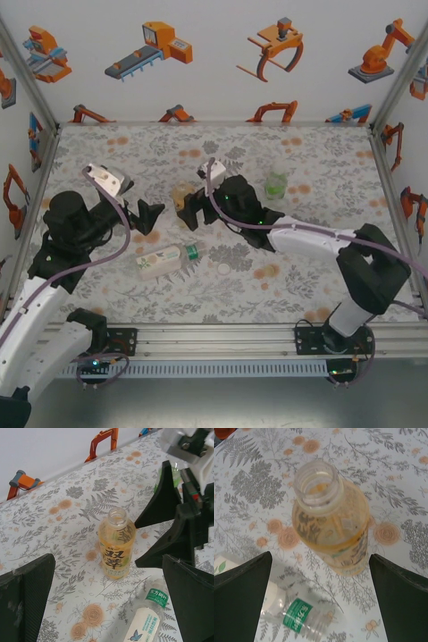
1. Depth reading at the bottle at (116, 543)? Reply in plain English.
The bottle at (116, 543) is at a depth of 268 millimeters.
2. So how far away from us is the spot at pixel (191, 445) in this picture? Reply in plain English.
The scene depth at the spot at pixel (191, 445) is 167 millimeters.
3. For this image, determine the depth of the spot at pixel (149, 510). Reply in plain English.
Seen from the camera, the spot at pixel (149, 510) lies at a depth of 297 millimeters.
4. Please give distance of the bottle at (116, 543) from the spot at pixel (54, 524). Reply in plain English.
A string stretched from the bottle at (116, 543) to the spot at pixel (54, 524) would measure 299 millimeters.
